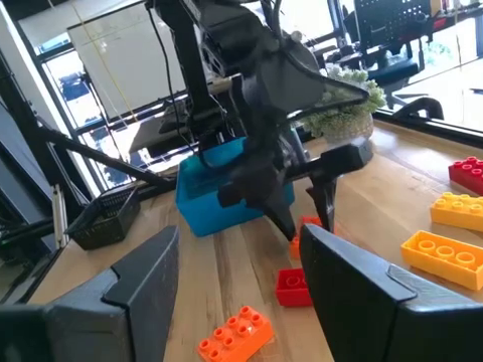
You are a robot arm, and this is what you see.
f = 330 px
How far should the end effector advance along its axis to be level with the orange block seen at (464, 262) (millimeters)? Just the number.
134

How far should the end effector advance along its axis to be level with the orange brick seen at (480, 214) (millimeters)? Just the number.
190

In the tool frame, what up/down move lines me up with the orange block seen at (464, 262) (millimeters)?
103 down

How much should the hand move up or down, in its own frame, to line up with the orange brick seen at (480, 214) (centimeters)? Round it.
9 down

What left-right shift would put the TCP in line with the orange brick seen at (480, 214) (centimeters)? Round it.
25 to the right

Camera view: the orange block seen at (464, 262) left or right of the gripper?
right

